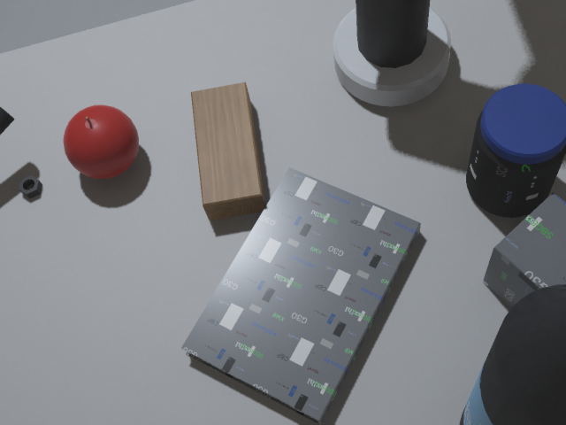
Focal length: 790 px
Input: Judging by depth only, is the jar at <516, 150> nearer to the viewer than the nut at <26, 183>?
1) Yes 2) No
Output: 1
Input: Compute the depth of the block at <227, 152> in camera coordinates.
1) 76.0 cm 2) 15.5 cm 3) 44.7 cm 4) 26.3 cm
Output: 1
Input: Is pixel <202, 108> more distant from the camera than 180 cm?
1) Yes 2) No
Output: 2
